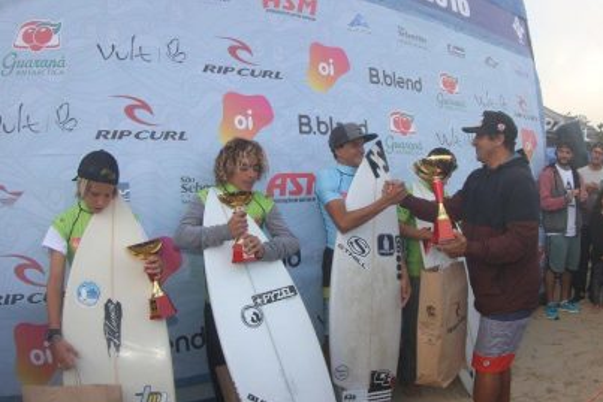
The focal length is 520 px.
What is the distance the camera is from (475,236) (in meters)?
2.77

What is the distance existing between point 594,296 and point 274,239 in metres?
4.34

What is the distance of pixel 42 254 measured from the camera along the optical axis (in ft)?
10.0

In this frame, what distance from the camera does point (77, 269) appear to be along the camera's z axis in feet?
8.46

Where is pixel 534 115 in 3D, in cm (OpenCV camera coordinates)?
(282, -103, 621)

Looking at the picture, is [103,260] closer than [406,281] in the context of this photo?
Yes

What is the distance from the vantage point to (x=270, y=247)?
2.81 m

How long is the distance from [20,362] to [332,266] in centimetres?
189

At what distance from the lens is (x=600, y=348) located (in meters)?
4.34

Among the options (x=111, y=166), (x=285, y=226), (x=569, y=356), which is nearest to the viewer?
(x=111, y=166)

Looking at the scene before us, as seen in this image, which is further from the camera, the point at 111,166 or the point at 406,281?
the point at 406,281

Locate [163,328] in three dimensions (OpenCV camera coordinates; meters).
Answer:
(-0.69, 0.63, 2.64)

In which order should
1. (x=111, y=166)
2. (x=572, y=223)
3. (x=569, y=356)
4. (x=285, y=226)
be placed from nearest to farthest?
(x=111, y=166) → (x=285, y=226) → (x=569, y=356) → (x=572, y=223)

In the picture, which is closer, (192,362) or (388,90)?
(192,362)

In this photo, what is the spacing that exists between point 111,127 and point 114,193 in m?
0.74

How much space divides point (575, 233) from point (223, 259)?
4208mm

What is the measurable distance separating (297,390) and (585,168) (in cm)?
484

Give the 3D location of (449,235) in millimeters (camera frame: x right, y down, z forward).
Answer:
(772, 179, 2700)

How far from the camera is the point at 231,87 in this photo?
3.54 metres

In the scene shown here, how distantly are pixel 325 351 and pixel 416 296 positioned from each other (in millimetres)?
760

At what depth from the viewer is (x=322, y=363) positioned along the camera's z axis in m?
2.86

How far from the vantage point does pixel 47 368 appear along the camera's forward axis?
3.07 metres

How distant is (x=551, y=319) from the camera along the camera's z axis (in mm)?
5148
